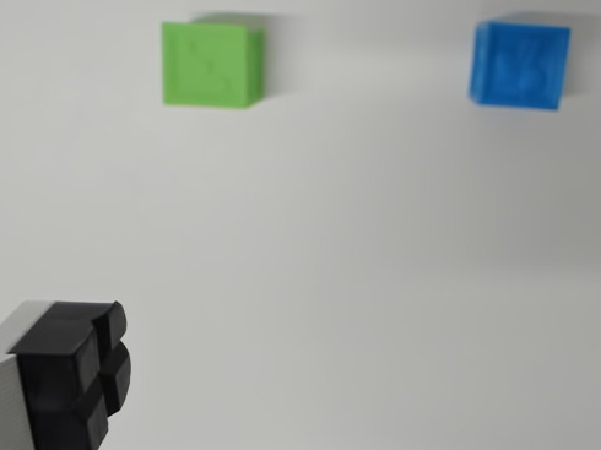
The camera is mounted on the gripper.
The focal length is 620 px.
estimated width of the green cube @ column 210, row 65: 7.0 centimetres
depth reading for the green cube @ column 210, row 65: 40.9 centimetres
